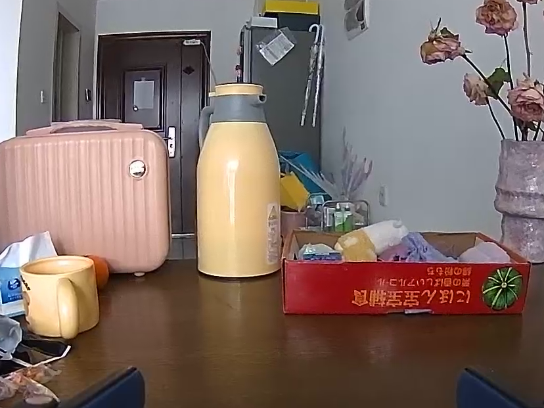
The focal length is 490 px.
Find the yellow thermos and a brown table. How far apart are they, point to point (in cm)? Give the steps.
Yellow thermos: at (238, 191), depth ≈ 76.0 cm
Brown table: at (280, 375), depth ≈ 45.2 cm
Offset in the image plane ≈ 22.2 cm
Depth offset = 76.0 − 45.2 = 30.8 cm
Distance = √(offset in the image plane² + depth offset²) = √(22.2² + 30.8²) = 38.0 cm
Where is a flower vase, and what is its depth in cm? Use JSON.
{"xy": [529, 204], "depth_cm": 87.5}
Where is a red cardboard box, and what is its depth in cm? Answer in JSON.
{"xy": [405, 296], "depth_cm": 61.3}
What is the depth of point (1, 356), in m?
0.410
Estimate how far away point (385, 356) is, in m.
0.494
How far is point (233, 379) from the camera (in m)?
0.443
